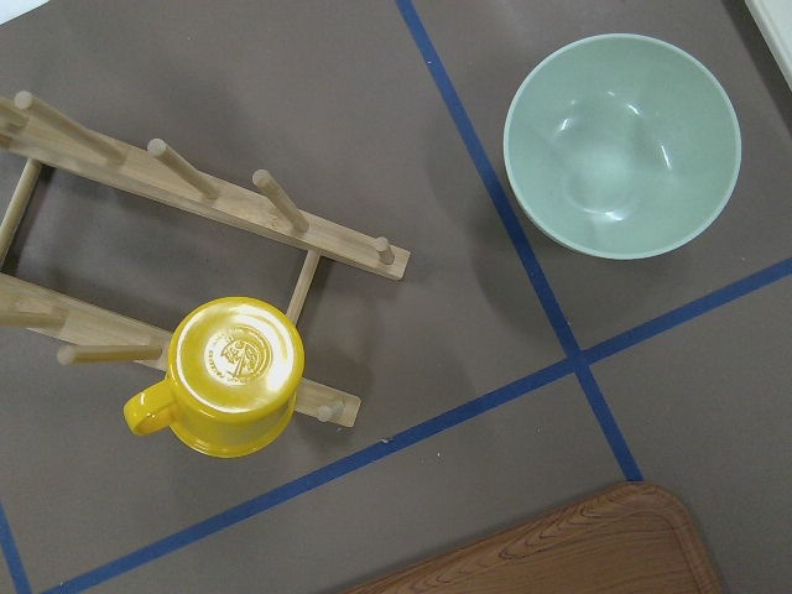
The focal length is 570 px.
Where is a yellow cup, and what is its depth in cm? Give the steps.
Pixel: (227, 392)
Opposite edges: (168, 359), (294, 395)
Size in the image = sqrt((294 - 168)^2 + (395 - 359)^2) = 131 px
Actual size: about 6.3 cm
Distance = focal length * actual size / size in the image = 570 * 6.3 / 131 = 27.4 cm
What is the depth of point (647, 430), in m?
0.369
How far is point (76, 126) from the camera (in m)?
0.298
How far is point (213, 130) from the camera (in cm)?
40.8
